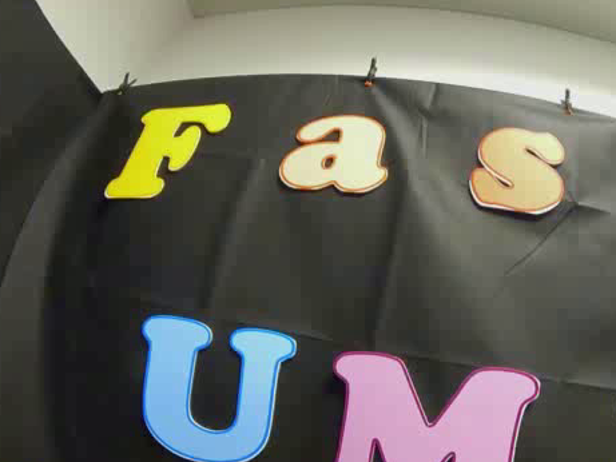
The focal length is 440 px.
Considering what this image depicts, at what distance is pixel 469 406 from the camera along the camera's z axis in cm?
60.0

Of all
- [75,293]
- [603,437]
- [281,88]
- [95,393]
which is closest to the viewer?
[603,437]

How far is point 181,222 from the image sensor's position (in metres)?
0.872

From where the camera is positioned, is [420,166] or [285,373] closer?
[285,373]

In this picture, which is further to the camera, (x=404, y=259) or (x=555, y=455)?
(x=404, y=259)

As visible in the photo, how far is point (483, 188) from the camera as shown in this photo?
0.815 metres

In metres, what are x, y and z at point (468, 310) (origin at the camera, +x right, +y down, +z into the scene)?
(0.278, 0.152, 0.687)

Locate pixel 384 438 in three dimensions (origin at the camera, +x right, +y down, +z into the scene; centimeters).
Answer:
(11.6, 38.6, 61.4)

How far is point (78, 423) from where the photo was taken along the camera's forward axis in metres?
0.756

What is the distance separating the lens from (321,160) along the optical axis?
0.940 metres

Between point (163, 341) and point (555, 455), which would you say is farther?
point (163, 341)

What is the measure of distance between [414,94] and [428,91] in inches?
1.42

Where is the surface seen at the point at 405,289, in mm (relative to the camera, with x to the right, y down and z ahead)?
(174, 117, 739)

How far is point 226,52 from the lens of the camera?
1.505 metres

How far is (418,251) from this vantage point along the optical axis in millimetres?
768

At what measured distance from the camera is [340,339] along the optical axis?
2.379ft

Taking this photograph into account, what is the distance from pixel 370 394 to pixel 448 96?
2.680 feet

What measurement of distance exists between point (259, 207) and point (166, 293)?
276 millimetres

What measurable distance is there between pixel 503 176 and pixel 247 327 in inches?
24.38

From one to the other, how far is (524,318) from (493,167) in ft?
1.246

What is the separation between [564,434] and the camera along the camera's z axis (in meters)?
0.528

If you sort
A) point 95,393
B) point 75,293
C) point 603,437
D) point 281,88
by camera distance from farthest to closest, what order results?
point 281,88
point 75,293
point 95,393
point 603,437

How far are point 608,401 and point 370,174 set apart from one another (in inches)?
27.13
